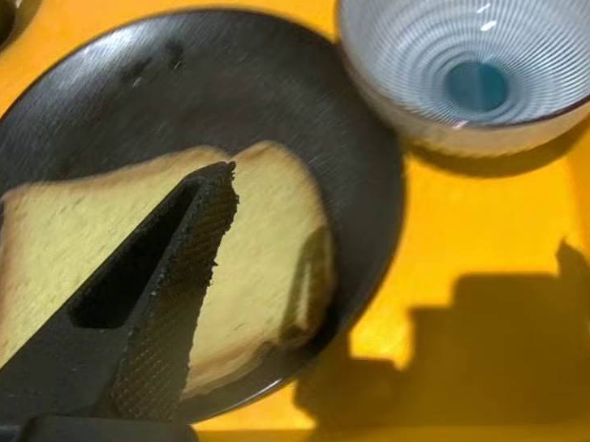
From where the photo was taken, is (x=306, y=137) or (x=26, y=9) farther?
(x=26, y=9)

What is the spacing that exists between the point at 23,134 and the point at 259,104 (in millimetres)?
113

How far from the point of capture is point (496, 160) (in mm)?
223

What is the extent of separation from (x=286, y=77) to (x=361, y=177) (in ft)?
0.205

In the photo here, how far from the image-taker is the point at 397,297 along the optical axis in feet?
0.697

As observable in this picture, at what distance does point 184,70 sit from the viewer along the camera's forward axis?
260mm

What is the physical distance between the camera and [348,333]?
21.1cm

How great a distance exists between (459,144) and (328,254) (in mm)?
64

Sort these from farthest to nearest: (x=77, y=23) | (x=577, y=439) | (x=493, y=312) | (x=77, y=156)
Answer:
(x=77, y=23)
(x=77, y=156)
(x=493, y=312)
(x=577, y=439)

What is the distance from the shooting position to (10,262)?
0.221 metres

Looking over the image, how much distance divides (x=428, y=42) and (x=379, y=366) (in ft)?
0.457

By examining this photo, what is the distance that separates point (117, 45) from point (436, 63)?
15.6 centimetres

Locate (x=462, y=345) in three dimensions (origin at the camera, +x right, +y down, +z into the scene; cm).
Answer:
(6.6, 4.9, 19.9)

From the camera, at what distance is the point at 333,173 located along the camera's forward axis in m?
0.221

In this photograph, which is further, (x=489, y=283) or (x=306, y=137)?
(x=306, y=137)

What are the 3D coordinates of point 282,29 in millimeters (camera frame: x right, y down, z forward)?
(-5, -90, 247)

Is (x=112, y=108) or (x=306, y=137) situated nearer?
(x=306, y=137)

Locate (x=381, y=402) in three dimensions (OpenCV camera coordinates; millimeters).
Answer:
(34, 70, 199)

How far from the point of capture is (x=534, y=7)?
0.207 meters

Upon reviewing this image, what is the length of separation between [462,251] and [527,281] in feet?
0.096

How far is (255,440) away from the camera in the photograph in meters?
0.200

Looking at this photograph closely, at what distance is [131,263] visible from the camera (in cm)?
9.1

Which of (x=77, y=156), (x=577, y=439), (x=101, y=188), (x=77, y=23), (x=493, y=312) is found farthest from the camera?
(x=77, y=23)
